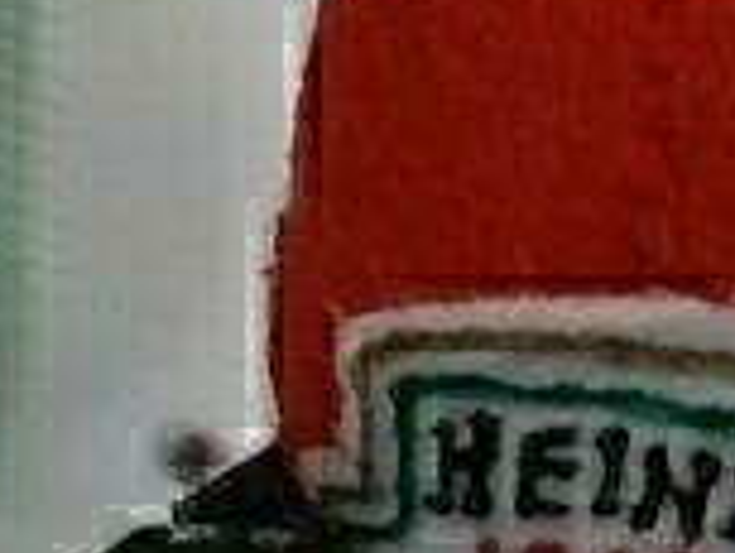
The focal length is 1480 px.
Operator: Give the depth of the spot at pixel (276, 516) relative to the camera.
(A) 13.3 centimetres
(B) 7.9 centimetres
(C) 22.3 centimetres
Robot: A
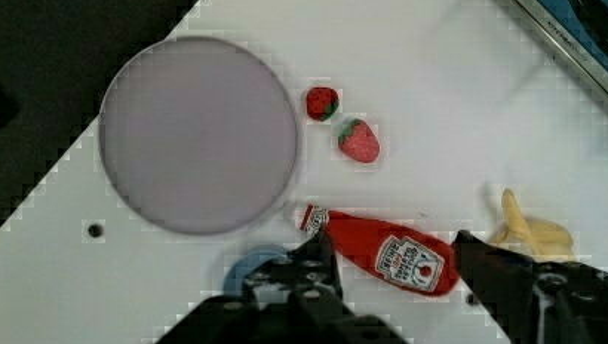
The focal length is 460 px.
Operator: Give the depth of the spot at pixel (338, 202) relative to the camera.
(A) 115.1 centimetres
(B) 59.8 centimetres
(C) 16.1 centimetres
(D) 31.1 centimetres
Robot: B
